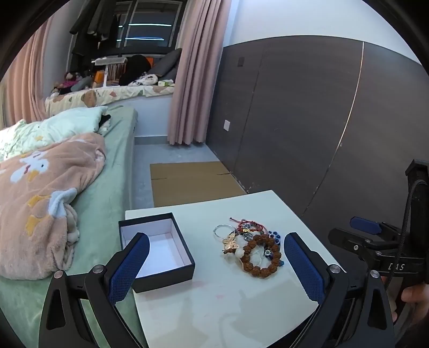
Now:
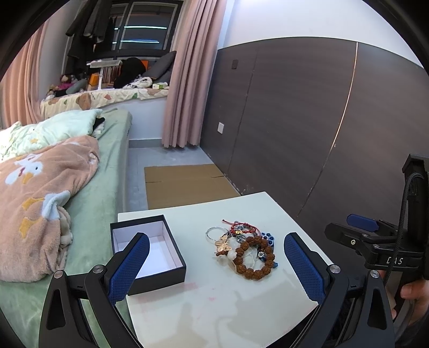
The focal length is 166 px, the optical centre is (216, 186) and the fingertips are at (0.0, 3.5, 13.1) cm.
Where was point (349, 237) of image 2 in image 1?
[352, 242]
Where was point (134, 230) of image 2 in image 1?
[140, 228]
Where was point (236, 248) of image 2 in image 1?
[244, 246]
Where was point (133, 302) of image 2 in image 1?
[141, 300]
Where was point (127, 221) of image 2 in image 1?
[135, 219]
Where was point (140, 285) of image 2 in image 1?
[147, 282]
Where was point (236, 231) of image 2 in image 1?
[243, 229]
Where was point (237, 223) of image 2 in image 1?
[245, 222]
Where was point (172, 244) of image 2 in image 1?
[180, 242]
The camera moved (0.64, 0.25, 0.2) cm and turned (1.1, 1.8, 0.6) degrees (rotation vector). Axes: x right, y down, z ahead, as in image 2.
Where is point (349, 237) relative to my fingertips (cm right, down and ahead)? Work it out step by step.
In image 1: (352, 242)
Lens distortion: too large to triangulate
Depth by eye ≈ 11.5 cm
Right of the camera ≈ 12.9 cm
Down from the camera ≈ 4.9 cm
Offset = (right, down, depth) - fingertips = (12.9, 4.9, 11.5) - (0.0, 3.5, 13.1) = (12.9, 1.4, -1.6) cm
Between the fingers? no
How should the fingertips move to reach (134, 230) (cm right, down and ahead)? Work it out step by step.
In image 1: (140, 228)
Lens distortion: too large to triangulate
Depth by eye ≈ 27.5 cm
Right of the camera ≈ -15.2 cm
Down from the camera ≈ 8.2 cm
Offset = (right, down, depth) - fingertips = (-15.2, 8.2, 27.5) - (0.0, 3.5, 13.1) = (-15.2, 4.7, 14.4) cm
Between the fingers? no
